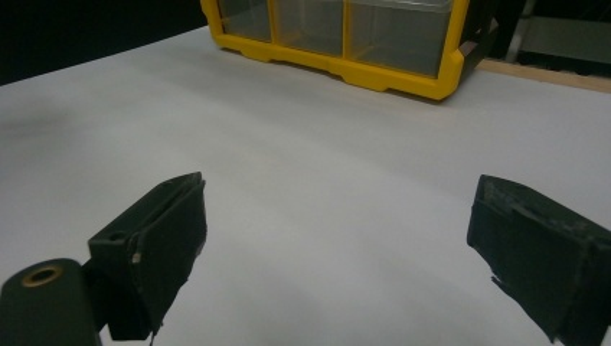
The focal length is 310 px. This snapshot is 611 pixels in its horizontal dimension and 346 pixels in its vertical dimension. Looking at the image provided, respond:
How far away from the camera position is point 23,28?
472mm

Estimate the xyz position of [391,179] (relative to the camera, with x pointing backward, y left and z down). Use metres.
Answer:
(-0.249, -0.068, 0.005)

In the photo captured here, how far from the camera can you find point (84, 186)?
10.66 inches

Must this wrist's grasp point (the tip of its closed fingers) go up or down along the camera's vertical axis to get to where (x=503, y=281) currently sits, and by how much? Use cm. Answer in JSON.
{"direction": "down", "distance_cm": 2.1}

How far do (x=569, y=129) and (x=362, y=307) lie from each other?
0.875 ft

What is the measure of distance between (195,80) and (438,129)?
323 millimetres

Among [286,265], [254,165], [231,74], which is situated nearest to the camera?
[286,265]

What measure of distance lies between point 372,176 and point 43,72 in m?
0.56

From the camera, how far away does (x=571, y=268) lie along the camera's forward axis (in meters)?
0.06

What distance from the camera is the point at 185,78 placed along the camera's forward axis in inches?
17.43

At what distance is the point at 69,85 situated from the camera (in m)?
0.45

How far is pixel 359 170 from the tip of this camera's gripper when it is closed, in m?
0.15

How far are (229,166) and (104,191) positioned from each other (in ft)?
0.35

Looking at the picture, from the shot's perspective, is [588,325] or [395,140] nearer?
[588,325]

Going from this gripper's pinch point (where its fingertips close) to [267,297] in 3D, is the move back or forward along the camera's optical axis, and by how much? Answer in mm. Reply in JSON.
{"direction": "forward", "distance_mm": 66}

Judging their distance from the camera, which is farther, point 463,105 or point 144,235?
point 463,105

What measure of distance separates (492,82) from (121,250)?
1.363 ft

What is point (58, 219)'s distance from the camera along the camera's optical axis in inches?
9.50

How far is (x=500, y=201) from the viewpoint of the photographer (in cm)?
7.7

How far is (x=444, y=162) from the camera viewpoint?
0.26 metres

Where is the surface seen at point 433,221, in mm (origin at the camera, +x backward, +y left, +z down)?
(-213, -87, 33)

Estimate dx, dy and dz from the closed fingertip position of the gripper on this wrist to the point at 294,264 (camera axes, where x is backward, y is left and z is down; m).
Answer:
(-0.082, 0.015, 0.051)

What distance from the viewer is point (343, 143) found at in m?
0.29

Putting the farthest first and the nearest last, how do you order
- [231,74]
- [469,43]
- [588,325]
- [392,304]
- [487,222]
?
1. [231,74]
2. [469,43]
3. [392,304]
4. [487,222]
5. [588,325]

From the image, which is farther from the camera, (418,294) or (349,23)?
(349,23)

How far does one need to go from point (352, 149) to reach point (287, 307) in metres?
0.16

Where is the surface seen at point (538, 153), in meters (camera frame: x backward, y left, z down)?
(-0.261, -0.196, -0.016)
